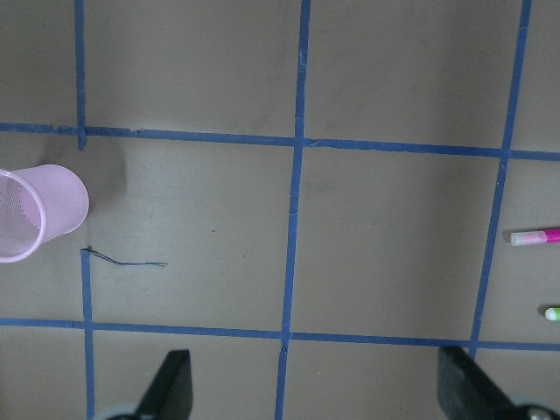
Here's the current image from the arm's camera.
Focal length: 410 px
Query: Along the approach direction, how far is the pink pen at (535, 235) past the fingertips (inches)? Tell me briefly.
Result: 13 in from the fingertips.
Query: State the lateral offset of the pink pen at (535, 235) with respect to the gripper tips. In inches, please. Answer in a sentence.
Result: That's 11 in to the right.
